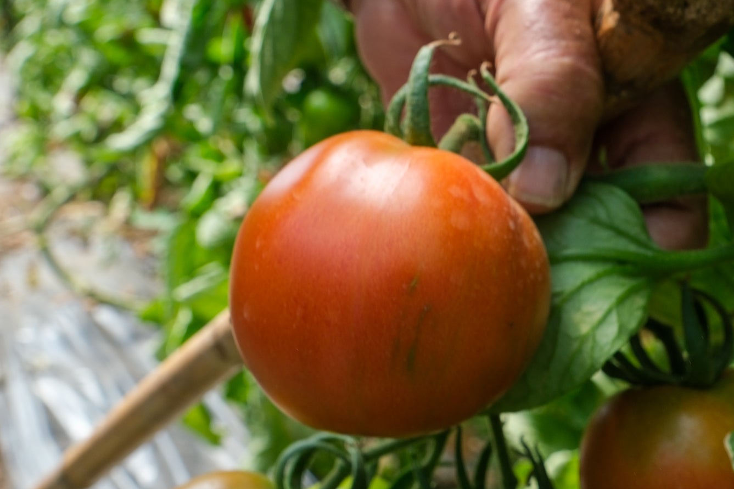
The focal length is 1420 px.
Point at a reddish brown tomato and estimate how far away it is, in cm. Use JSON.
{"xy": [387, 287], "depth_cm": 32.9}
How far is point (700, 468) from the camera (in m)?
0.38
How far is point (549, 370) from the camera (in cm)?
36.2
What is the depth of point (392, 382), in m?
0.33
